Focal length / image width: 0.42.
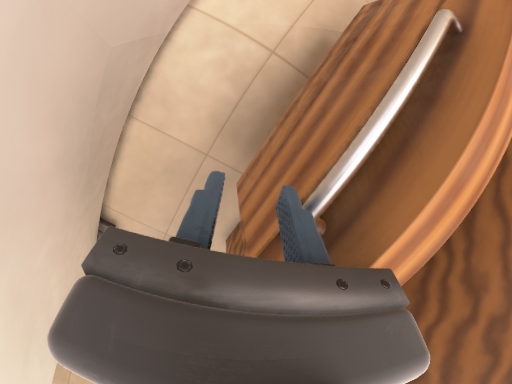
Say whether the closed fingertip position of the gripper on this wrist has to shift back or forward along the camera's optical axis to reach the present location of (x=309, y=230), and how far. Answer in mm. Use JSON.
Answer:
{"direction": "back", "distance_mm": 45}

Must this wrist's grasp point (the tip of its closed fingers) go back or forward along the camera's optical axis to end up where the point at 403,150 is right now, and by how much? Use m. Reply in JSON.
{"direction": "back", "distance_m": 0.030}

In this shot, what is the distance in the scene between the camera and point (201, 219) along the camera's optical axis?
0.311ft

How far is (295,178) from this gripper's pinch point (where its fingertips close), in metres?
0.090

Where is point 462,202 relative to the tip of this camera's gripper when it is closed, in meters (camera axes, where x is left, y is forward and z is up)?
(-0.149, -0.052, -0.008)

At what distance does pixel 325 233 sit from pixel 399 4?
0.318m

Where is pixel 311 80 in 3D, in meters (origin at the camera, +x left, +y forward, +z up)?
(-0.095, 0.326, 0.192)

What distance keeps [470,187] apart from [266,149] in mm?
308

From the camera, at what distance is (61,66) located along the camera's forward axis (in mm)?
135

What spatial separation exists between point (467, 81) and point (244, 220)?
296mm

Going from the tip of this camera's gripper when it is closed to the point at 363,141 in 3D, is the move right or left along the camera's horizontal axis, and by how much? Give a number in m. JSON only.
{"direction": "right", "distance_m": 0.076}

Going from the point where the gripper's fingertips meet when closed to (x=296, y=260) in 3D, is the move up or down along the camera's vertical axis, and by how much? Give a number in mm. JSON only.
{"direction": "down", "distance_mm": 33}

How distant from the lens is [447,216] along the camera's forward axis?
0.340ft

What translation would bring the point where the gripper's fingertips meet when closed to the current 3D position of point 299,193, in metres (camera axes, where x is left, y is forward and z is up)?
(-0.046, 0.057, -0.002)

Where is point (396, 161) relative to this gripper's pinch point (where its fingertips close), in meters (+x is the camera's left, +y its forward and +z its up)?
(-0.101, -0.027, 0.020)

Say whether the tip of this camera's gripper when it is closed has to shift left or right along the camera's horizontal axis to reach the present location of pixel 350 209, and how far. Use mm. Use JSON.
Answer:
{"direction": "right", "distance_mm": 74}

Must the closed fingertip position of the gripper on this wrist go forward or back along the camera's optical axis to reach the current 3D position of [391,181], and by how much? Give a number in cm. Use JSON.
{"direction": "back", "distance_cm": 2.8}

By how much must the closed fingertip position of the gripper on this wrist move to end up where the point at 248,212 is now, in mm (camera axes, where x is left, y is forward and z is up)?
(7, 147, -30)

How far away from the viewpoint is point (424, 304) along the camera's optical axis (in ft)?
0.508

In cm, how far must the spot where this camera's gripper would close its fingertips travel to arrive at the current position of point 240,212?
19.2
